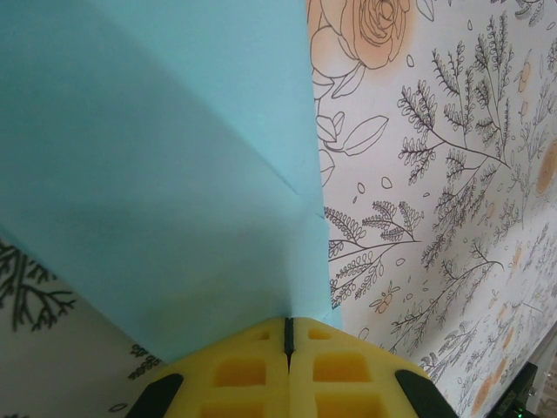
### What's nearer the camera in this picture, the spot at pixel 525,255 or the turquoise paper at 157,157?
(A) the turquoise paper at 157,157
(B) the spot at pixel 525,255
A

### Report the depth value at the spot at pixel 257,28.
(A) 13.6 cm
(B) 19.6 cm
(C) 9.5 cm
(D) 6.6 cm
D

### What distance is the spot at pixel 306,161 from the camera at?
(A) 8.4 cm
(B) 4.3 cm
(C) 16.4 cm
(D) 2.2 cm
A

### What's the camera-distance offset of the spot at pixel 519,337 beyond the spot at pixel 150,33?
(A) 28.5 cm
(B) 11.7 cm
(C) 18.2 cm
(D) 44.5 cm
A

